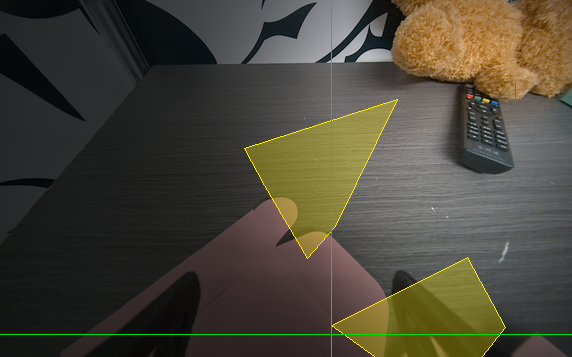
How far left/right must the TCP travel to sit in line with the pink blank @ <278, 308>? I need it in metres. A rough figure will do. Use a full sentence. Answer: In the left-right direction, the pink blank @ <278, 308> is displaced from the claw by 0.01 m left.
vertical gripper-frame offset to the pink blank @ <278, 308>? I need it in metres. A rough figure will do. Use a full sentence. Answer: Looking through the wrist camera, the vertical separation between the gripper's forward line and the pink blank @ <278, 308> is 0.06 m down.
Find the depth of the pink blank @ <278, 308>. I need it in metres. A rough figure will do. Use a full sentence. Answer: As far as I can tell, the pink blank @ <278, 308> is 0.14 m from the camera.
